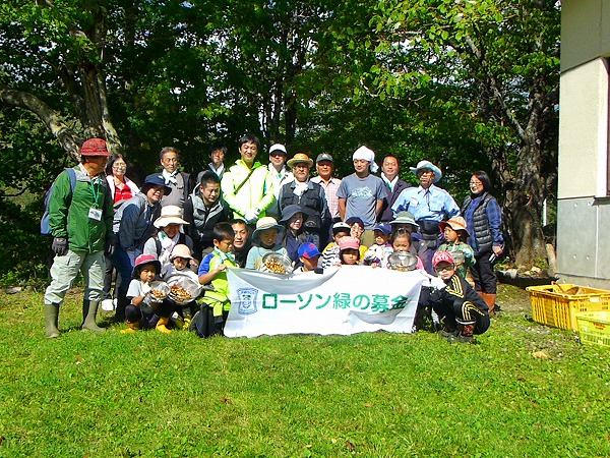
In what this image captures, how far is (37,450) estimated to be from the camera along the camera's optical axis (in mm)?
3651

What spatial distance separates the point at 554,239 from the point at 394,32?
7.72 meters

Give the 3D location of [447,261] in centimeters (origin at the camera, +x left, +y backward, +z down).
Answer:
(-149, -664, 33)

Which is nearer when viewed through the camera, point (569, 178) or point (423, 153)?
point (569, 178)

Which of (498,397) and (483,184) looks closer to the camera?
(498,397)

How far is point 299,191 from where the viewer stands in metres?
8.01

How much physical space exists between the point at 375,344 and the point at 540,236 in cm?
912

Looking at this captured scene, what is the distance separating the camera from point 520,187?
14179 mm

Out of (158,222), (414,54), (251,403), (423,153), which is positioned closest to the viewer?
(251,403)

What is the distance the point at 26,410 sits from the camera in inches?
166

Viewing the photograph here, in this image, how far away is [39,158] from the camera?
15.0m

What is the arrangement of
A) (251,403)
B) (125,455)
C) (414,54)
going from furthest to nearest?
(414,54)
(251,403)
(125,455)

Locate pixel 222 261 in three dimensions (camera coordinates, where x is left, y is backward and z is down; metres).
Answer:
(0.90, -6.78, 0.35)

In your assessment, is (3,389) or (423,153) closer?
(3,389)

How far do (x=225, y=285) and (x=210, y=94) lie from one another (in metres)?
8.00

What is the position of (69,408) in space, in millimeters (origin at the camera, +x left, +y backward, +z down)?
(1640, -4274, 1251)

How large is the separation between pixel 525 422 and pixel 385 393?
3.25 feet

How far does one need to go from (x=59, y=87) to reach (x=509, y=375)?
13.0m

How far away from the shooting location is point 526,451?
386cm

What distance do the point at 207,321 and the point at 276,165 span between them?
270 centimetres

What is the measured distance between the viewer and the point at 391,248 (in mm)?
7491

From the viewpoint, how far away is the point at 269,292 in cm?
674

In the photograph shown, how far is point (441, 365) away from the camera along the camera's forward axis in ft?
18.0
